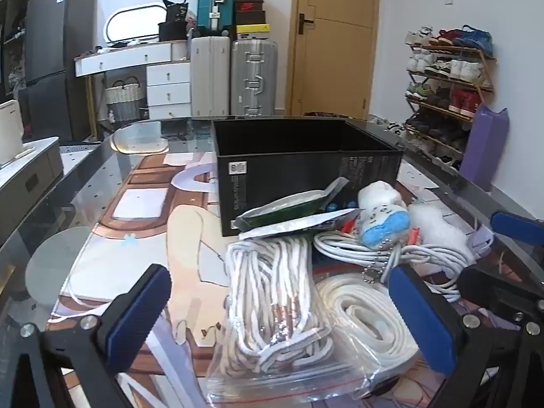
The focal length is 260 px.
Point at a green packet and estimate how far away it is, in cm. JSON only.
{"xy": [286, 209], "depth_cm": 16.6}
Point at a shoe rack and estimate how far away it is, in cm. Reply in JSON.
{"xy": [446, 86], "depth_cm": 140.4}
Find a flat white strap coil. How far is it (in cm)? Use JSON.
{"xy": [370, 315], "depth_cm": 13.8}
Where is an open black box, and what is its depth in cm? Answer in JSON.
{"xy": [307, 159], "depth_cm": 19.9}
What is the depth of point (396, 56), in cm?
206.0
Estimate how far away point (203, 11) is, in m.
1.519
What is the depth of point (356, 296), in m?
0.151
